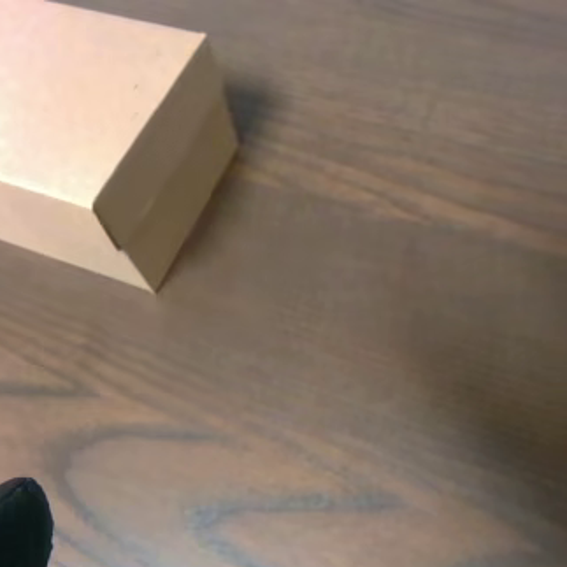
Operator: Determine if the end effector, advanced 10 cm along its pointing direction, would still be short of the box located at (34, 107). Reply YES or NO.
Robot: YES
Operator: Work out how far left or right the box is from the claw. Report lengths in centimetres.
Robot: 16 to the left
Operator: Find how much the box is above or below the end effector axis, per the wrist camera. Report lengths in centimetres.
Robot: 4 up
